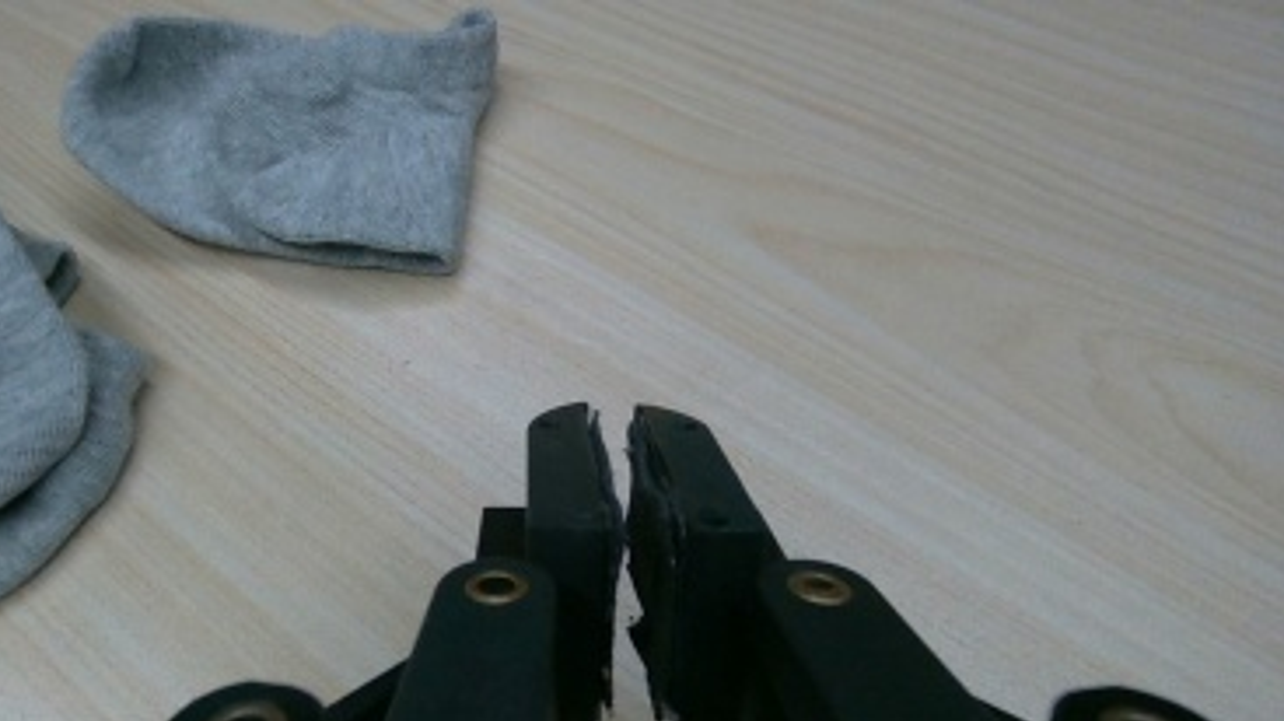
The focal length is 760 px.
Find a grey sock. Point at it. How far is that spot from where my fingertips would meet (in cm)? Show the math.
Where the fingertips would meet: pixel (604, 463), depth ~ 11.2 cm
Grey sock: pixel (285, 141), depth ~ 18.1 cm
Ahead = object depth - fingertip depth = 18.1 - 11.2 = 6.9 cm
Right of the fingertips ~ -7.1 cm
Down from the fingertips ~ -7.3 cm
Distance = sqrt(ahead**2 + right**2 + down**2) = sqrt(6.9**2 + (-7.1)**2 + (-7.3)**2) = 12.3 cm
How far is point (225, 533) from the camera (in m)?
0.140
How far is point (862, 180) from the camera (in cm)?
18.7
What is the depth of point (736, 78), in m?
0.208
